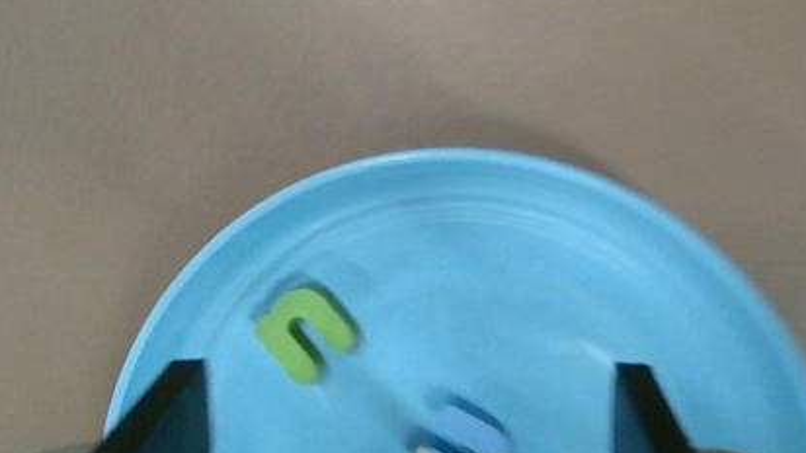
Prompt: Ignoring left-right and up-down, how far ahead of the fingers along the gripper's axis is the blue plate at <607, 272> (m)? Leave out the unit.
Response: 0.045

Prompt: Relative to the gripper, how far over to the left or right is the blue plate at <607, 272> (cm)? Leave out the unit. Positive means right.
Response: 5.2

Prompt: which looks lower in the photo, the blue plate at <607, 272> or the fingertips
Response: the fingertips

